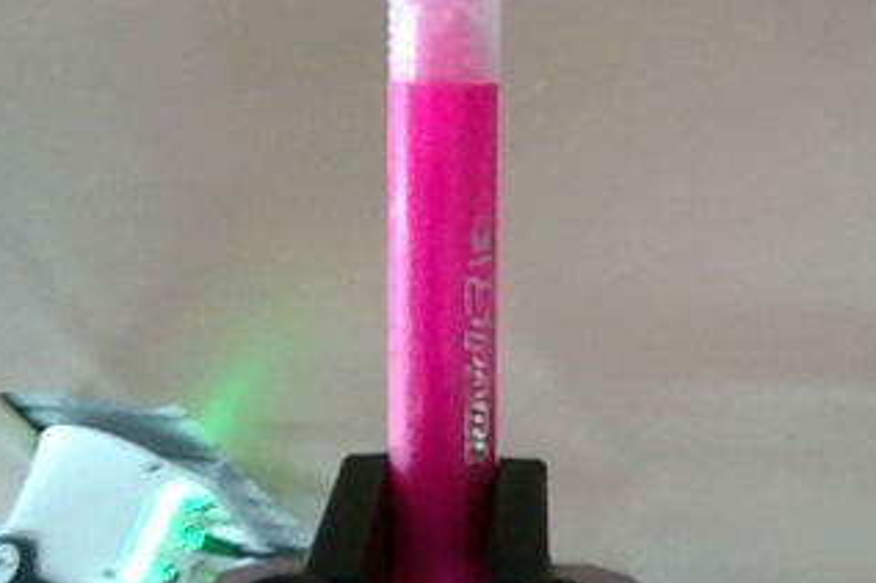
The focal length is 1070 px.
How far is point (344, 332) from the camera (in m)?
0.57
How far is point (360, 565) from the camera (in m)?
0.13
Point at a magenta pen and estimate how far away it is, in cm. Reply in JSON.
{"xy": [443, 26], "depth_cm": 14.3}
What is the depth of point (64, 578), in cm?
75.9
